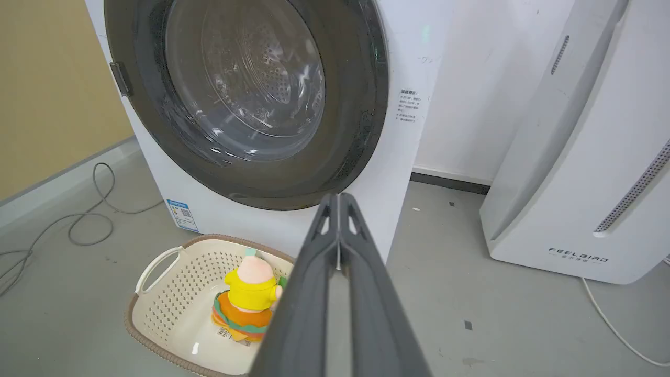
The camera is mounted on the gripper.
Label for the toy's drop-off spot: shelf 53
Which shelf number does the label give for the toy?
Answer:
The label gives shelf 53.
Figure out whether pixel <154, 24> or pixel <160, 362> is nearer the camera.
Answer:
pixel <154, 24>
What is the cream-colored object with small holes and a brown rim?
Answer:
A laundry basket.
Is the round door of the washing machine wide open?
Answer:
No, it's closed.
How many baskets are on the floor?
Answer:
There is one basket on the floor.
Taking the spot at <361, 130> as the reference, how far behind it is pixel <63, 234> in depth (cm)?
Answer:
38.8
